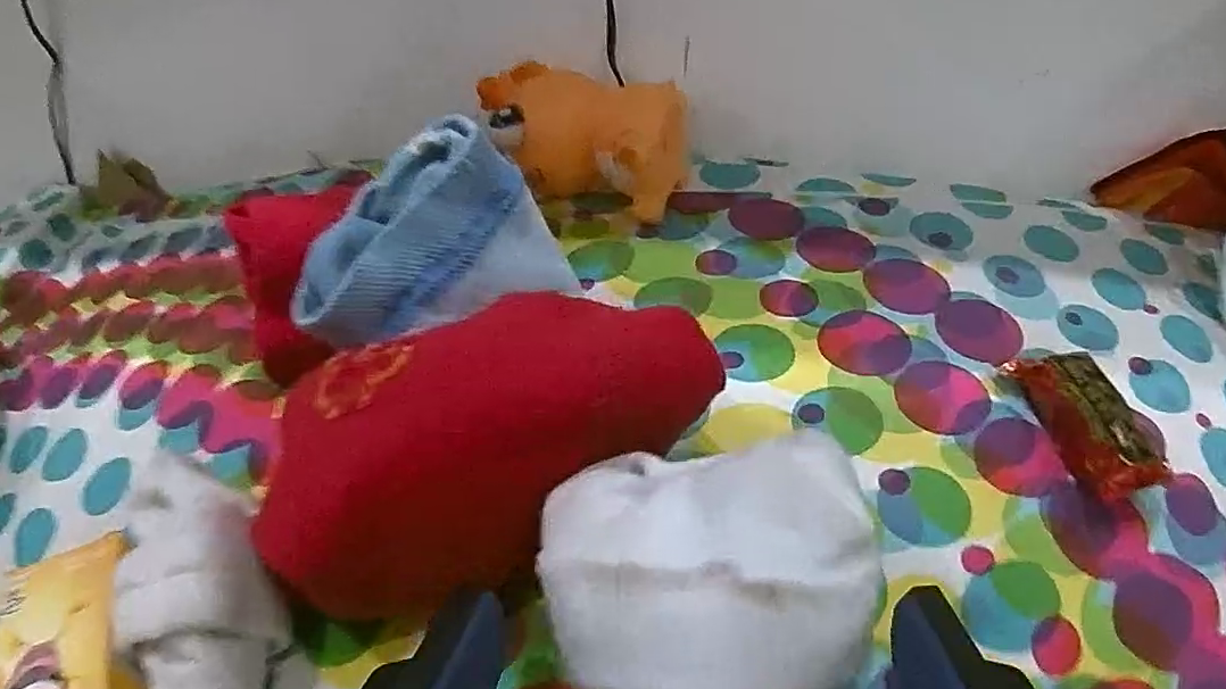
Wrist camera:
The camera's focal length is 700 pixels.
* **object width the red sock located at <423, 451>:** 0.053 metres
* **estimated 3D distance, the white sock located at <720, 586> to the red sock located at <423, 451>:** 0.058 metres
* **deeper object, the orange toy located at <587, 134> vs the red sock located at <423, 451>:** The orange toy
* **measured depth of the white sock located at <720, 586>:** 0.104 metres
